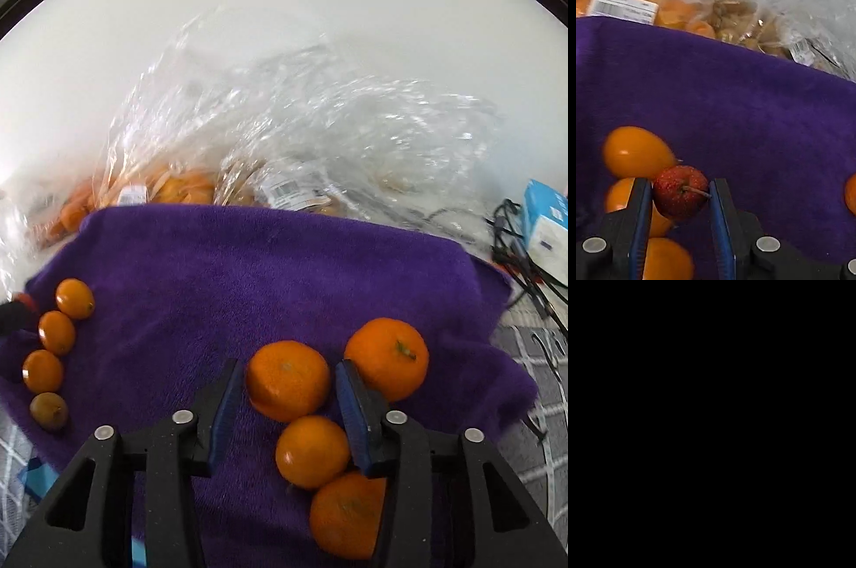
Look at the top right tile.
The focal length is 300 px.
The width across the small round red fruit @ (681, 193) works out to 2.4 centimeters.
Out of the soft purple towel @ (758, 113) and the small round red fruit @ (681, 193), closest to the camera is the small round red fruit.
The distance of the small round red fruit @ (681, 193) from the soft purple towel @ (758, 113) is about 14.5 centimeters.
